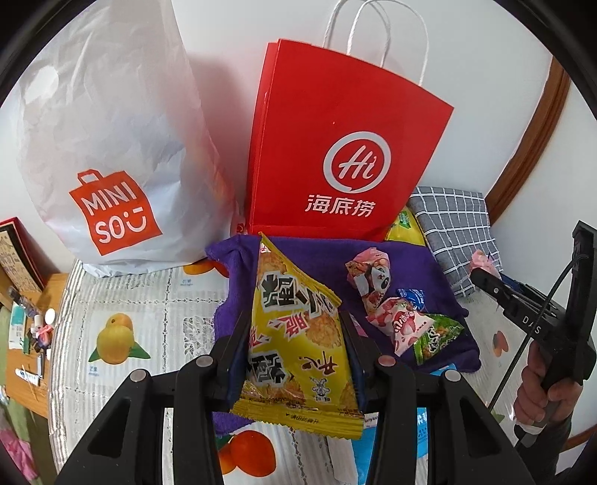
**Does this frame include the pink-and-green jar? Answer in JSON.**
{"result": false}

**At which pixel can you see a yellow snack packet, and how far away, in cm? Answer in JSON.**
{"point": [299, 336], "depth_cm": 8.2}

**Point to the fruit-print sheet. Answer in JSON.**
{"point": [123, 310]}

